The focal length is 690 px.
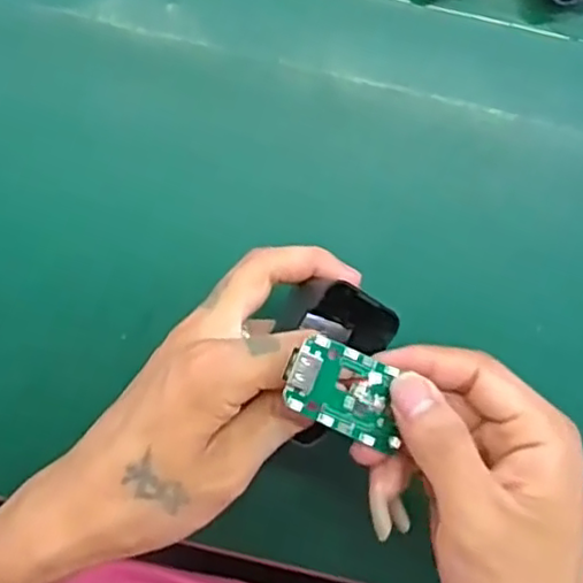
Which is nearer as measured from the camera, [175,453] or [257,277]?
[175,453]

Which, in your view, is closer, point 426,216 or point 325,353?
point 325,353

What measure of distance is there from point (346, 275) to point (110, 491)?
5.05 inches

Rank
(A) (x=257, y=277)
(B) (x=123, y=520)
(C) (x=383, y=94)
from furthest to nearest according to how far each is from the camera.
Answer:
1. (C) (x=383, y=94)
2. (A) (x=257, y=277)
3. (B) (x=123, y=520)

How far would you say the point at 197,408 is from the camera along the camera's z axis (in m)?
0.266

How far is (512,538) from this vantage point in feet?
0.868

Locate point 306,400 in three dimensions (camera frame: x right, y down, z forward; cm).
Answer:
(0.5, 3.9, 26.7)

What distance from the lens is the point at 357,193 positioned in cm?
36.2

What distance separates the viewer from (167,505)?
26.9 cm

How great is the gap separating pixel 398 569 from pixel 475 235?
0.168 meters

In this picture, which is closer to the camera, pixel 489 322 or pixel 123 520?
pixel 123 520

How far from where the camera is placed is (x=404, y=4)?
0.383 m

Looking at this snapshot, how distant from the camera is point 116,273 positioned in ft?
1.190

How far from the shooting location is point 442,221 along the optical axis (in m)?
0.363

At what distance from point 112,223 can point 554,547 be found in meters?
0.249

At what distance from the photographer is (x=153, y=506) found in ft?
0.879

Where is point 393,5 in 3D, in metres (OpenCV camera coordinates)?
(0.060, -0.169, 0.383)

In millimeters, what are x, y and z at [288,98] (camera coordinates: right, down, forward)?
(-2, -104, 357)

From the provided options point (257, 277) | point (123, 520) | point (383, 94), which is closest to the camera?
point (123, 520)

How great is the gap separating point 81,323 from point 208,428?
125mm

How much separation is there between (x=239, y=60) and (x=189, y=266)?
0.376ft

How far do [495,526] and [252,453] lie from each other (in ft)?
0.303

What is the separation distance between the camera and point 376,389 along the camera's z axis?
0.284m
